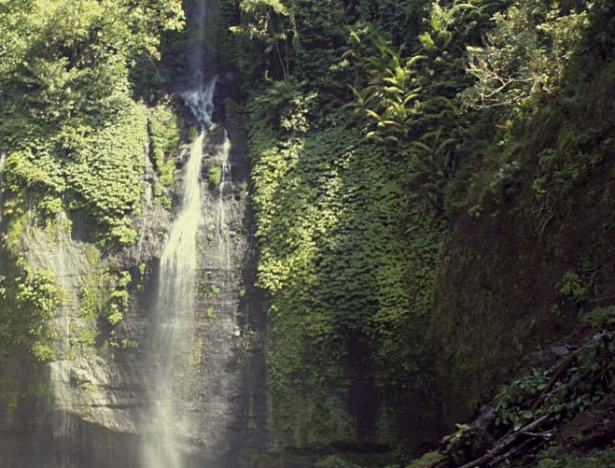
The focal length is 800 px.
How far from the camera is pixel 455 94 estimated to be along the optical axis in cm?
1875

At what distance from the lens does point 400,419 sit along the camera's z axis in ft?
56.6

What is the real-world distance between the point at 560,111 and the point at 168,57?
14263 mm

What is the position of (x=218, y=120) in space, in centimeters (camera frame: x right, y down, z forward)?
(-256, -325, 2281)

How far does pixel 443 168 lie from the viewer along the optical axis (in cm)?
1798

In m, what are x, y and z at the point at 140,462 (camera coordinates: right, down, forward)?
(-3.92, 5.35, 18.66)

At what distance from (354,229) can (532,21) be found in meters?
6.00

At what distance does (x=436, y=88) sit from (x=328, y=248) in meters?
4.66

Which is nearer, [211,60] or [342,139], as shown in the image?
[342,139]

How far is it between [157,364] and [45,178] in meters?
5.66

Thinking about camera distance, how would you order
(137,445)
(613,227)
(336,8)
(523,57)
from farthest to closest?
1. (336,8)
2. (137,445)
3. (523,57)
4. (613,227)

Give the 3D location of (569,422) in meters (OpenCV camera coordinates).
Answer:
(3.23, 2.33, 10.15)

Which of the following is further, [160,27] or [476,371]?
[160,27]

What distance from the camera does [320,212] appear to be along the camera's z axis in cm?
1947

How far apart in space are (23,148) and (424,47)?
1082 centimetres

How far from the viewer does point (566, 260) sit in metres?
12.8

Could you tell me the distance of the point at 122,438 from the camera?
739 inches

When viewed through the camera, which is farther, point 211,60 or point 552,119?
point 211,60

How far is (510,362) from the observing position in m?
13.1

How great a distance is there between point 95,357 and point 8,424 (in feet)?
8.44

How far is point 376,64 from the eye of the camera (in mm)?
20653

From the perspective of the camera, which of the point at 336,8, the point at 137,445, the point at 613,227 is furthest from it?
the point at 336,8

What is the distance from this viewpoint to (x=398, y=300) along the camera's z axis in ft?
57.8
